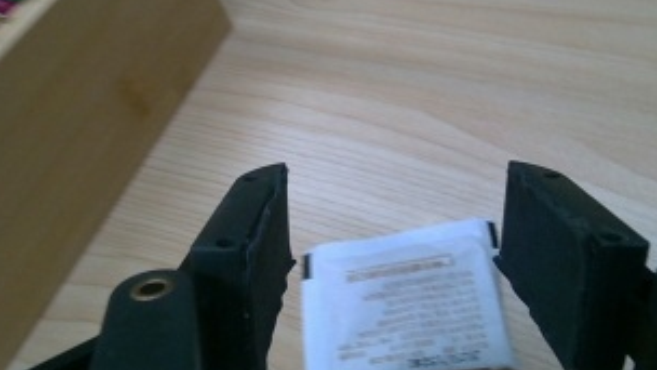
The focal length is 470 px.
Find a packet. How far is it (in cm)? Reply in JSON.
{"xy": [403, 304], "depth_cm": 15.3}
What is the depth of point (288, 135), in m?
0.204
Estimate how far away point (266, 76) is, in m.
0.225
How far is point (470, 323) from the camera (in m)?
0.145
